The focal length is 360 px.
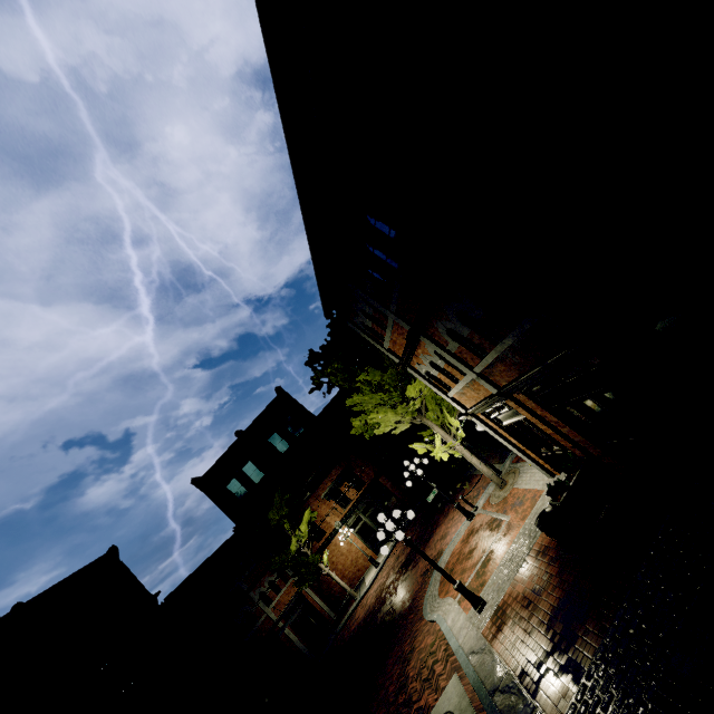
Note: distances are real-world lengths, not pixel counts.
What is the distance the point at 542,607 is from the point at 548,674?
149cm

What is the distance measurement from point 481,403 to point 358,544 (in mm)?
22544

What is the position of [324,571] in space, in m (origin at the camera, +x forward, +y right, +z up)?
(25.55, -2.36, -15.37)

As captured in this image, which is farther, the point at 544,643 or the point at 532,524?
the point at 532,524

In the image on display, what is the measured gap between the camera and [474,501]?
17250 mm

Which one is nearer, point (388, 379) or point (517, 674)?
point (517, 674)

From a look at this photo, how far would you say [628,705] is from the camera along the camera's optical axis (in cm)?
500

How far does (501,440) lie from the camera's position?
12000 millimetres

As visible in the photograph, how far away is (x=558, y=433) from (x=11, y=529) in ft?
348

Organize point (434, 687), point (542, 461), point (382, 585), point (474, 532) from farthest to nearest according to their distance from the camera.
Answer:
1. point (382, 585)
2. point (474, 532)
3. point (542, 461)
4. point (434, 687)

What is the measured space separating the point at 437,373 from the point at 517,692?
761 centimetres

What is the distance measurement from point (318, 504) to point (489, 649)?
73.5ft

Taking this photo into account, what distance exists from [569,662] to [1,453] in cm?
11038

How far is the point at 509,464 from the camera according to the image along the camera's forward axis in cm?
1609

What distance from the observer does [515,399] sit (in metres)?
9.28

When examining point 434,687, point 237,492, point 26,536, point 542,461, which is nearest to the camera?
point 434,687

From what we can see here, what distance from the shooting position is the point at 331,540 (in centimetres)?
2845

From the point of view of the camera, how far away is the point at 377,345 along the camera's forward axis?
1309 cm

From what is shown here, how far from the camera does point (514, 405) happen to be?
934 centimetres

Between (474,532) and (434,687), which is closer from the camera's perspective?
(434,687)

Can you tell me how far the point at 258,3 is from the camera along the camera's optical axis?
473 centimetres

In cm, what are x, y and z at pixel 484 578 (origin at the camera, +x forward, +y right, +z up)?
(1104, 395, -685)

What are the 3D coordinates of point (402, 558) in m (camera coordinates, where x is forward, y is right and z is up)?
(21.92, 2.77, -12.37)
